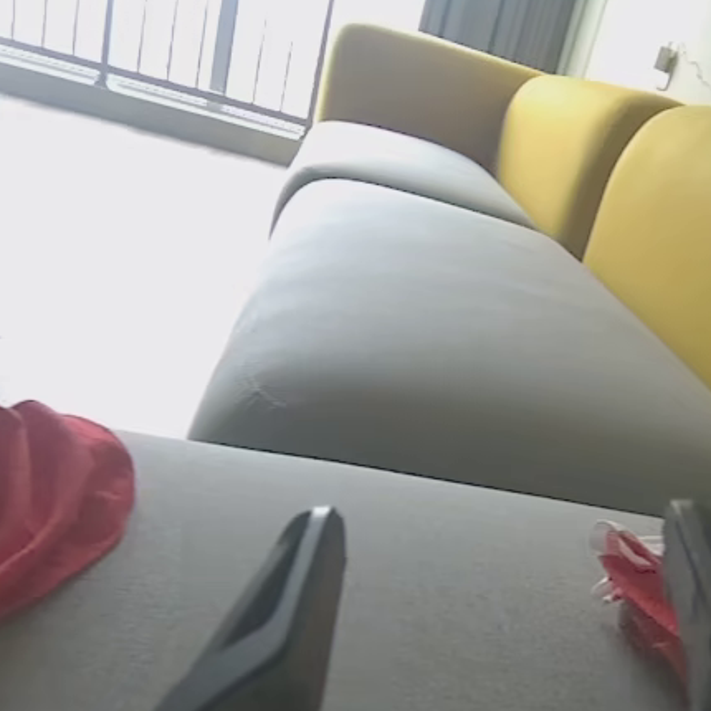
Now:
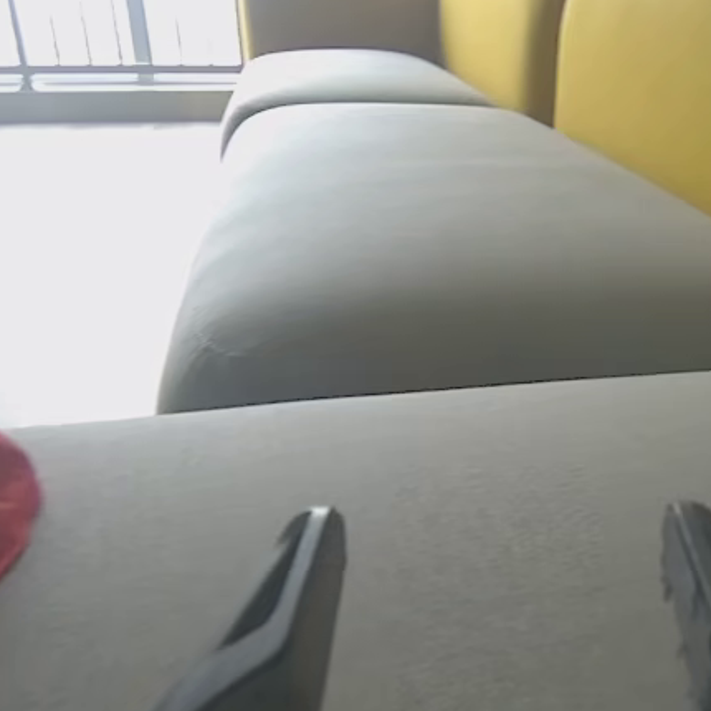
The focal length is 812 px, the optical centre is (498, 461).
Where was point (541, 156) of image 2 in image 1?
[569, 291]
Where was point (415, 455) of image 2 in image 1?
[435, 535]
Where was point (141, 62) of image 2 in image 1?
[214, 90]
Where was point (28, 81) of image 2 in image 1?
[104, 79]
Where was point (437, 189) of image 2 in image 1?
[475, 299]
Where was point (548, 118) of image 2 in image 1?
[579, 252]
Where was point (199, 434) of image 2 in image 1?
[257, 472]
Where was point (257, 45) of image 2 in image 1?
[329, 110]
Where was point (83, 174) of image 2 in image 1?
[134, 179]
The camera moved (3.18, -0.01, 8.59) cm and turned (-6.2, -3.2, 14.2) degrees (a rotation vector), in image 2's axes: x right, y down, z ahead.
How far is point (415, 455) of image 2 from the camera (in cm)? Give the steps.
Match in image 1: (435, 535)
Lens distortion: small
Corrected for the turn = (435, 535) rotated by (6.2, 3.2, -14.2) degrees = (489, 455)
Disparity in x = 489 - 415 = 74 px
Pixels from centre = 489 - 498 = -9 px
Depth = (focal length * move right - pixels from centre * move ahead) / disparity = (812 * 3.18 - (-9) * 8.59) / 74 = (2582.16 - (-77.31)) / 74 = 2659.47 / 74 = 35.9 cm
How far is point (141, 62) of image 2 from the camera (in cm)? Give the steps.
Match in image 1: (214, 90)
Lens distortion: too large to triangulate
Depth by eye: about 348.1 cm
